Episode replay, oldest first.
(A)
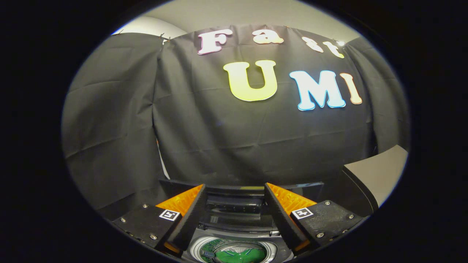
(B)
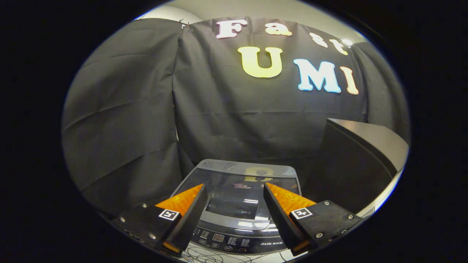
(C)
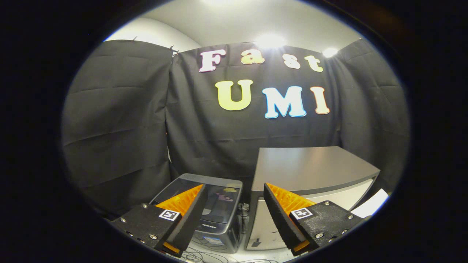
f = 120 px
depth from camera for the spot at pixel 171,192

47.2 centimeters

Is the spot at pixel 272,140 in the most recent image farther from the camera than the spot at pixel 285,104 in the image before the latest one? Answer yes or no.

yes

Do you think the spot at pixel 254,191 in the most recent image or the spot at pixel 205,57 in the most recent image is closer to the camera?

the spot at pixel 254,191 in the most recent image

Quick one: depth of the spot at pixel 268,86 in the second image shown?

73.9 centimeters

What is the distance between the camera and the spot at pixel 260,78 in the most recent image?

95.3 centimeters

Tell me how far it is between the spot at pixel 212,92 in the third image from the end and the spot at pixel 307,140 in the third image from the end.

65.9 centimeters

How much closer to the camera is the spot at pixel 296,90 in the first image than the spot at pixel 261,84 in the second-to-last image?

11.0 centimeters

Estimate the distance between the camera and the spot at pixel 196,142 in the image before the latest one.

79.3 centimeters

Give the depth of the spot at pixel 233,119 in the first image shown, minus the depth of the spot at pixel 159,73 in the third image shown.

-13.6 centimeters

